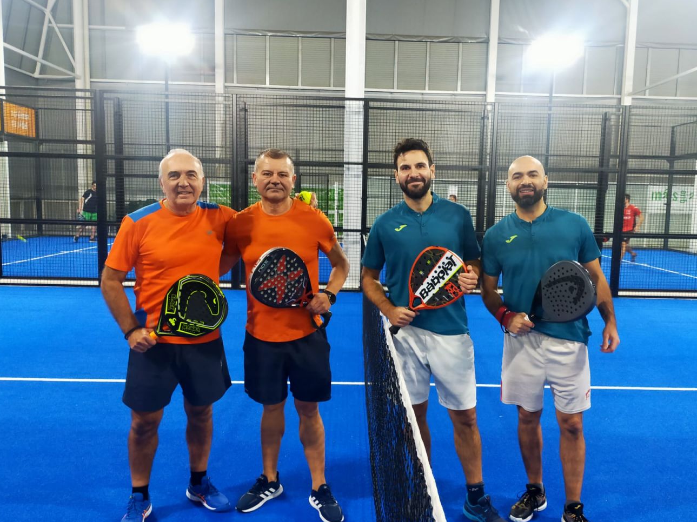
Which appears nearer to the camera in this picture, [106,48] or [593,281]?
[593,281]

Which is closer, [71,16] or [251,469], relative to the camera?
[251,469]

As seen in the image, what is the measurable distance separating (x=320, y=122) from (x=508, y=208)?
19.1 feet

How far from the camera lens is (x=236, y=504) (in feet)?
10.3

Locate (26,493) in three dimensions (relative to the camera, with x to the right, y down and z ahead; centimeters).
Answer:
(-186, 135, 328)

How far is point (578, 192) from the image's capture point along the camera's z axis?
15455mm

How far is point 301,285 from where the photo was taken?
113 inches

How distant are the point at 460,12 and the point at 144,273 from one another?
18.4 metres

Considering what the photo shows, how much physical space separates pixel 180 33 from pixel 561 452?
14.4 metres

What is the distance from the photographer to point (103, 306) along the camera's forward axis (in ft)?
28.1

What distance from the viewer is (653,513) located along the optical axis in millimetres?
3033

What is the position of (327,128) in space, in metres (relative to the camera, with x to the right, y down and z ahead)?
(-0.59, -3.91, 16.63)

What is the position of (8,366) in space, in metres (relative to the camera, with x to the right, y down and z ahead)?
(-3.31, 1.04, 5.60)

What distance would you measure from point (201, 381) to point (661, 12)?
69.6 ft

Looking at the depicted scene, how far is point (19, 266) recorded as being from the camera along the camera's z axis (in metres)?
12.7

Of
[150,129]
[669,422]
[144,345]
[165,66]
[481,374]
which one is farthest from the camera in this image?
[150,129]

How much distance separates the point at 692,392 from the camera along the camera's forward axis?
4.98m

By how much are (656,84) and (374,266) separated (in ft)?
60.1

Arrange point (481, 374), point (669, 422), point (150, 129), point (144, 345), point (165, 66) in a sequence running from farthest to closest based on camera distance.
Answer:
point (150, 129)
point (165, 66)
point (481, 374)
point (669, 422)
point (144, 345)

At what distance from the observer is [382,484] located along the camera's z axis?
281 cm

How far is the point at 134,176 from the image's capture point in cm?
1065

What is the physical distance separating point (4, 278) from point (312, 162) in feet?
19.5

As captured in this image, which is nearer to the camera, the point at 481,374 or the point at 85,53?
the point at 481,374
